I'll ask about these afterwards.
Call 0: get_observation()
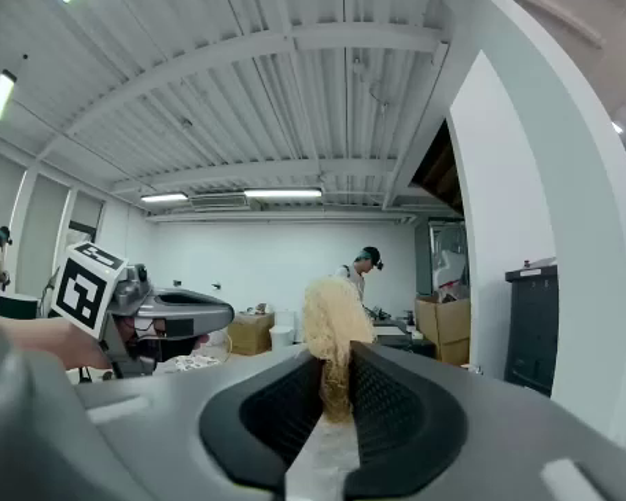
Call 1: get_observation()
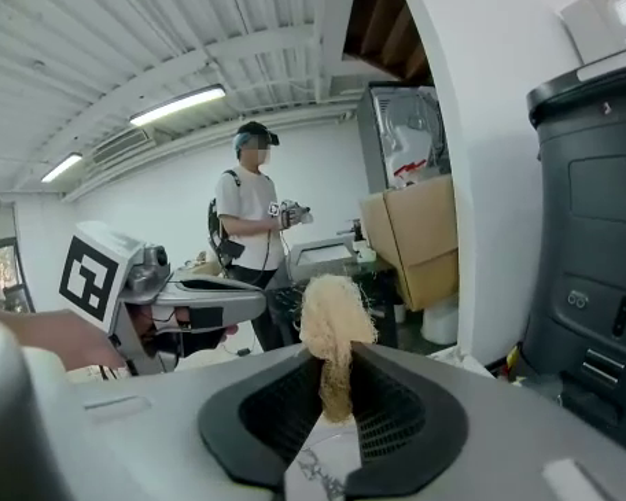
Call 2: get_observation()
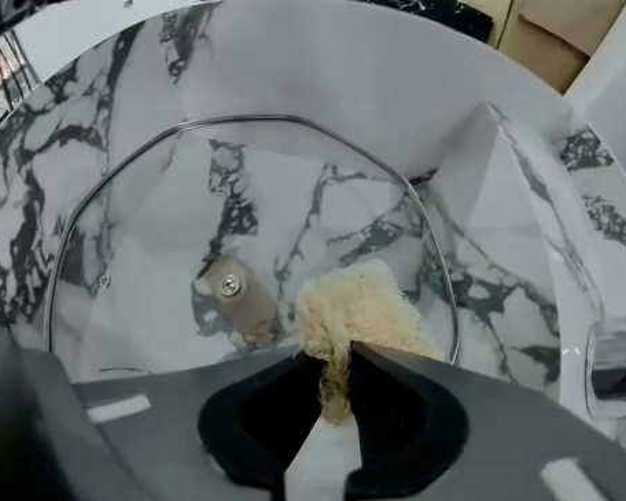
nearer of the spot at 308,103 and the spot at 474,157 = spot at 474,157
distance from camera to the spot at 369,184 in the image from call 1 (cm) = 177
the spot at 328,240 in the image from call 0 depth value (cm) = 410
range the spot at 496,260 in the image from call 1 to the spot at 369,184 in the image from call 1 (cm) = 140
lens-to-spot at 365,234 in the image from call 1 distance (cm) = 110
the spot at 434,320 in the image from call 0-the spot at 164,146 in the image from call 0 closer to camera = spot at 434,320 in the image from call 0
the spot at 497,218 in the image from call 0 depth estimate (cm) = 109
